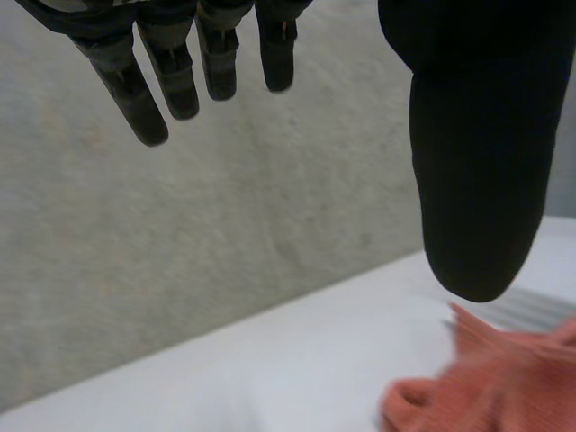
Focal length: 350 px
What's the depth to the spot at (34,256)?
Answer:
Roughly 58.8 cm.
Depth reading at the spot at (364,248)?
Answer:
Roughly 78.8 cm.
Depth reading at the spot at (325,29)?
Answer:
Roughly 72.0 cm.
The spot at (28,389) or the spot at (328,52): which one is farther away from the camera?
Answer:
The spot at (328,52).
Find the distance between the spot at (11,152) and the camera.
Answer:
Roughly 56.6 cm.
Tell me the distance between the camera and the spot at (33,33).
Answer:
Roughly 56.4 cm.
How far is it from the spot at (34,256) over to the spot at (33,33)?
Answer:
Roughly 36.3 cm.
What's the 3D distance the spot at (325,29) to the spot at (11,152)?
Answer:
Roughly 61.5 cm.
